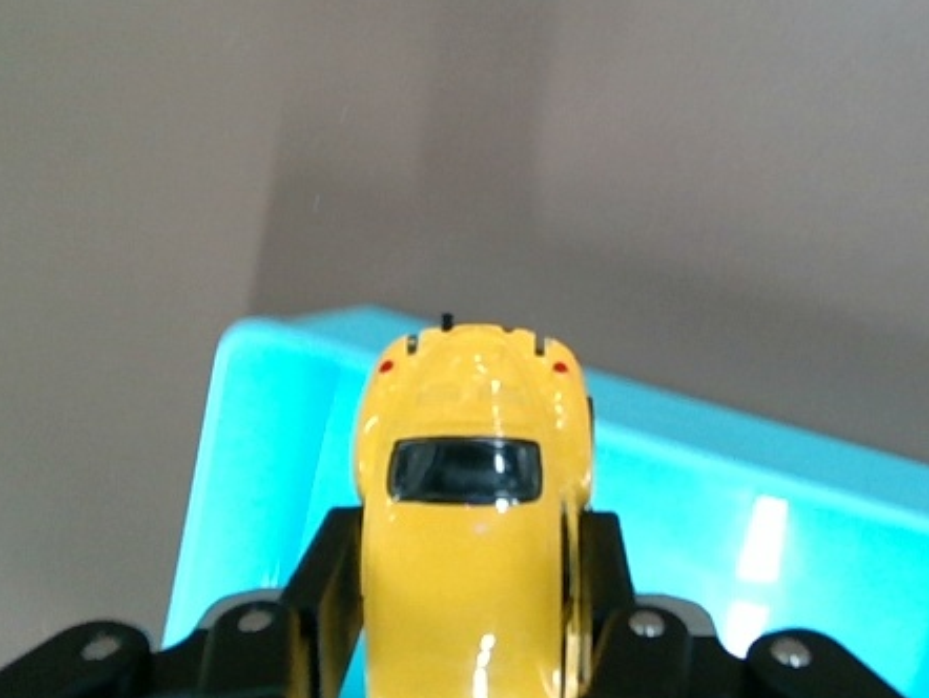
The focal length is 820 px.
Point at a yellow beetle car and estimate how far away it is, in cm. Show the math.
Pixel: (471, 467)
Opposite edges: (362, 541), (576, 541)
Size in pixels = 576 - 362 = 214 px
Real size ~ 3.9 cm
Depth = focal length * real size / size in pixels = 820 * 3.9 / 214 = 14.9 cm
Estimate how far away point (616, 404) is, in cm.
28.6
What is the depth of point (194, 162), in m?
0.36
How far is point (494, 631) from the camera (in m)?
0.14
